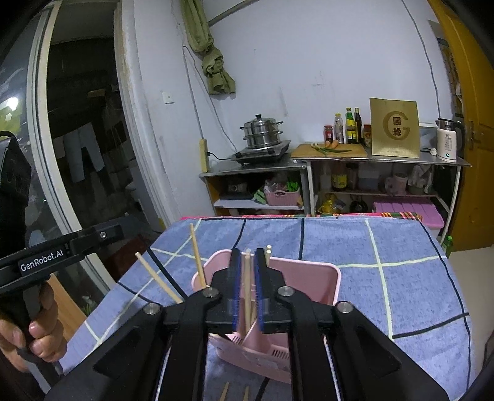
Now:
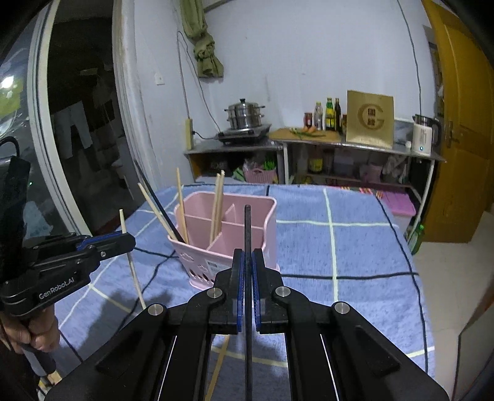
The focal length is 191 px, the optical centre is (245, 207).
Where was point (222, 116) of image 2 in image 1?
[237, 134]
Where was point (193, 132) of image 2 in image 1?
[208, 153]
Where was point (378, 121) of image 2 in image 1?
[404, 130]
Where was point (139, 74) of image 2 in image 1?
[145, 93]
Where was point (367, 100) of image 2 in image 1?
[391, 107]
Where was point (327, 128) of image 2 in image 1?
[349, 141]
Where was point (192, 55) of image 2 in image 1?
[201, 71]
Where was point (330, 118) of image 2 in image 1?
[351, 130]
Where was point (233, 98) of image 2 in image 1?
[248, 115]
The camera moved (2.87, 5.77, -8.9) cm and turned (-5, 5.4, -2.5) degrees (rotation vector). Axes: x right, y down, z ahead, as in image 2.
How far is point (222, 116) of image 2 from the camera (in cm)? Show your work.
In image 1: (237, 134)
Lens distortion: too large to triangulate
Depth: about 159.5 cm
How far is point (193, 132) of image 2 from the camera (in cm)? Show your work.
In image 1: (208, 153)
Lens distortion: too large to triangulate
Depth: about 134.2 cm
